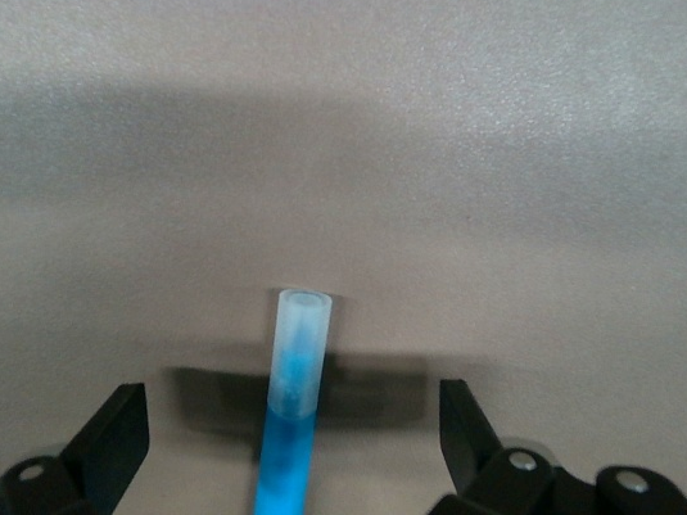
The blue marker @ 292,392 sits 18 millimeters from the gripper's fingertips.
